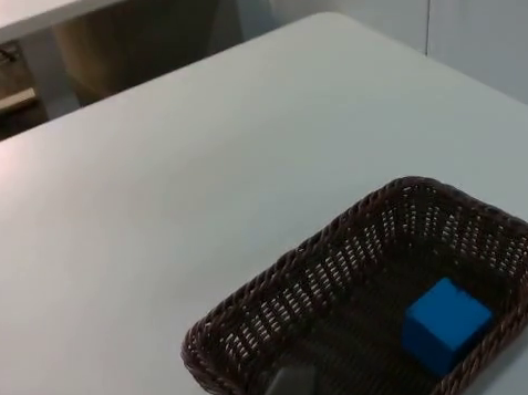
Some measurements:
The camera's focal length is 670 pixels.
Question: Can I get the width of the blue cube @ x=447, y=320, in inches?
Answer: 2.1 inches

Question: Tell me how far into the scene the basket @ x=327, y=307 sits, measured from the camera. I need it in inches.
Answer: 23.8 inches

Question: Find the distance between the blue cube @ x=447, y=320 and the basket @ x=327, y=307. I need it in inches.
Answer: 4.9 inches

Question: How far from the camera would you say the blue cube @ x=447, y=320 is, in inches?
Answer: 20.6 inches

